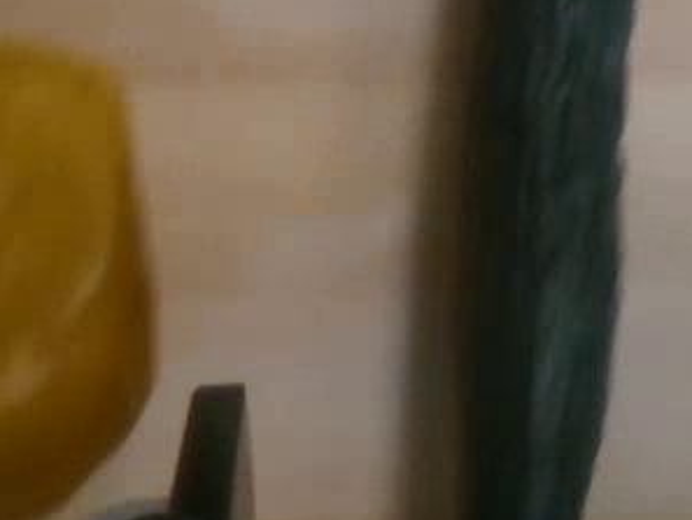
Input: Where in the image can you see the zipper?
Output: not in view
